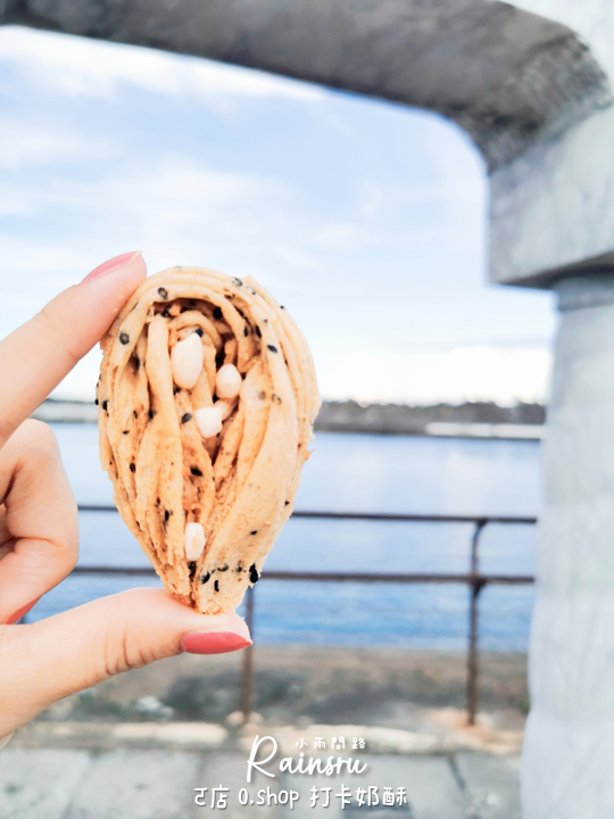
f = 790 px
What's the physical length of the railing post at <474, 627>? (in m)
Best guess, 0.98 m.
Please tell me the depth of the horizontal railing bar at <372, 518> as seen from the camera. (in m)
Approximately 3.83 m.
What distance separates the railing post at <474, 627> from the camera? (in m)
I'd say 3.90 m.
